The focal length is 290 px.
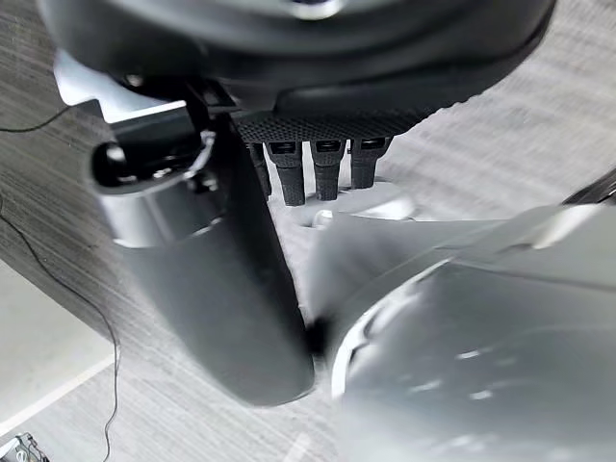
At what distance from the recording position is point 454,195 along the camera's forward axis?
0.568m

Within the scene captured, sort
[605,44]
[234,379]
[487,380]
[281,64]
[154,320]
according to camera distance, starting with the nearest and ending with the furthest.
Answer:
1. [281,64]
2. [487,380]
3. [234,379]
4. [605,44]
5. [154,320]

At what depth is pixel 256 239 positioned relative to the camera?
2.64 inches

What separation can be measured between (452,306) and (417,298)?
0.012 metres

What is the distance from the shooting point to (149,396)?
3.775 ft

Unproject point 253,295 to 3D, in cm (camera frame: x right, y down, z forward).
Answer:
(-1.3, 1.4, 7.2)

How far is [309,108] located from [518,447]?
0.280 ft

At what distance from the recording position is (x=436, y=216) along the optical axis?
1.928 feet

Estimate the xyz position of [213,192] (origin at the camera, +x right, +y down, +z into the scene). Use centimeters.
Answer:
(-1.8, -0.9, 5.6)

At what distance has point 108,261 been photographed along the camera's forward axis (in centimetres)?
105.3

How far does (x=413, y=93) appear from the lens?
0.194 feet

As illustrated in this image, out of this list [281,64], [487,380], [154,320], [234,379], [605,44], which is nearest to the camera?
[281,64]

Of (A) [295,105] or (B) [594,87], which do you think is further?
(B) [594,87]

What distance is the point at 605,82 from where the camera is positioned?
0.448 m

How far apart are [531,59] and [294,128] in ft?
2.013

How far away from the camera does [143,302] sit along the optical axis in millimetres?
1029

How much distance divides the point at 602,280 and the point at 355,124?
0.346 ft

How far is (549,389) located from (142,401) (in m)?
1.457

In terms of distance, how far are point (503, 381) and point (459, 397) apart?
0.036 ft

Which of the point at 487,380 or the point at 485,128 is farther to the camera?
the point at 485,128

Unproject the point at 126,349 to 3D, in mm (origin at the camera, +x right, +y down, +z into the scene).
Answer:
(-697, 429, 1141)

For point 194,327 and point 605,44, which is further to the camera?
point 605,44

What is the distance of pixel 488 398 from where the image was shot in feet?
0.222
